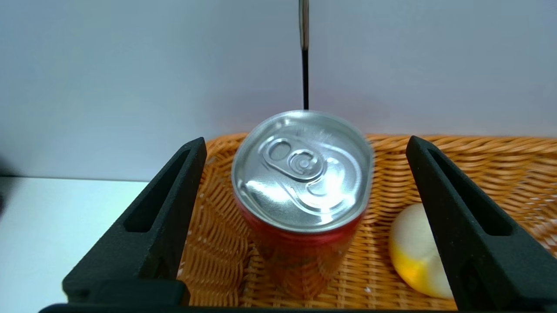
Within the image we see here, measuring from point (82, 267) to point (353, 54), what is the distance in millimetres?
149

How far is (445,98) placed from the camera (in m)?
0.174

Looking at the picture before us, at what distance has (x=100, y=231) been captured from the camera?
0.909ft

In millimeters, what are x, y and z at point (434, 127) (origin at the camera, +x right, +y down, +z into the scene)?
(107, -22, 196)

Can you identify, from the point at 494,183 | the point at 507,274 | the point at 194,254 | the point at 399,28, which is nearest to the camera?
the point at 507,274

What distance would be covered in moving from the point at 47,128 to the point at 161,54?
0.505 ft

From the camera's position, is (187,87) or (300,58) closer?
(300,58)

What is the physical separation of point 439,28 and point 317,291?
0.180 meters

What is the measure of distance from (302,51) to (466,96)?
0.346ft

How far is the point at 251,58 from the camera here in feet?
0.533

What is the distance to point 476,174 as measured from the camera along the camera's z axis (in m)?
0.205

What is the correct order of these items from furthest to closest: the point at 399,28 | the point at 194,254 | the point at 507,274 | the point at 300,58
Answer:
the point at 194,254 → the point at 300,58 → the point at 399,28 → the point at 507,274

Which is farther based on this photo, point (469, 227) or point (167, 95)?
point (167, 95)

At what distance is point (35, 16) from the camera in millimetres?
154

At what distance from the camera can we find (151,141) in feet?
0.794

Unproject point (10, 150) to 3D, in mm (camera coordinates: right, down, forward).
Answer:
(-267, -8, 276)

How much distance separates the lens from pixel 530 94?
0.545ft

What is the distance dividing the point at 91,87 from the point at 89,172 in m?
0.141

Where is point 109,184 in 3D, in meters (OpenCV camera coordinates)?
(-0.188, 0.029, 0.308)

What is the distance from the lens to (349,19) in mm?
138

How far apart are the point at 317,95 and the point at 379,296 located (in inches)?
6.21

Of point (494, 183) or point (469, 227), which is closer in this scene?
point (469, 227)

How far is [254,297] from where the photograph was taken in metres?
0.222
